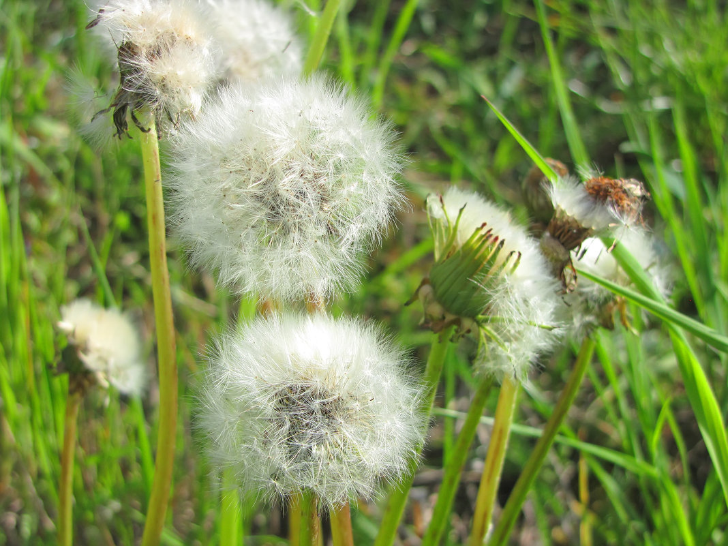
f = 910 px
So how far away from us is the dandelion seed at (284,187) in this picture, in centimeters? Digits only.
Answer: 17.4
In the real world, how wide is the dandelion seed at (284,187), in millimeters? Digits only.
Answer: 44
